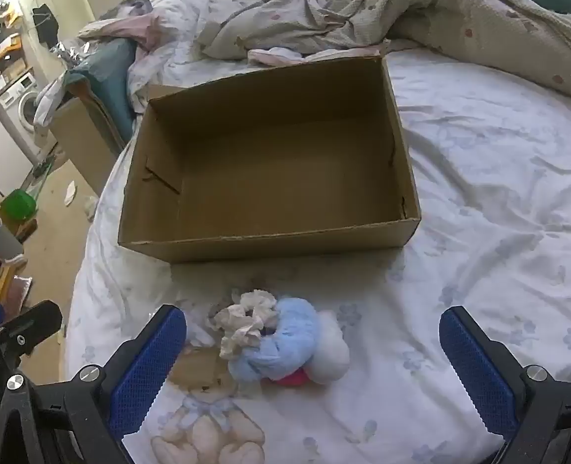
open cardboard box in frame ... yes
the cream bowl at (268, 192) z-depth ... no cream bowl in view
